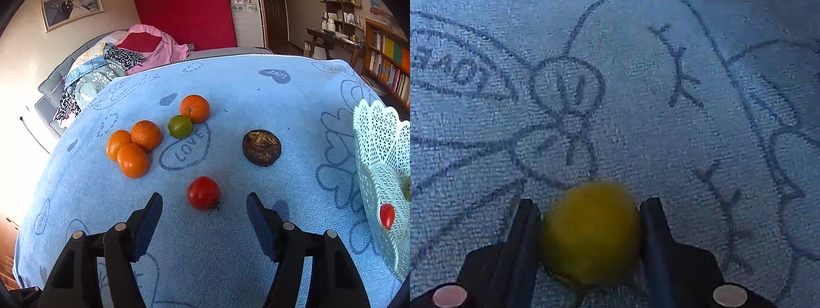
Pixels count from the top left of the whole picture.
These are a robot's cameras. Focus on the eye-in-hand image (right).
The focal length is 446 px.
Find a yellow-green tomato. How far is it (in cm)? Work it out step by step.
Position in the image: (589, 242)
Edges: (570, 188), (612, 288)
Size in the image = √((612 - 570)² + (288 - 188)²) = 108 px
Real size ≈ 2.8 cm
Distance from the camera = focal length × real size / size in the image = 446 × 2.8 / 108 = 11.6 cm
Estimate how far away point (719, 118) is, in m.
0.160
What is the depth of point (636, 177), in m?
0.143
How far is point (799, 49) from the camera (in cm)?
18.7
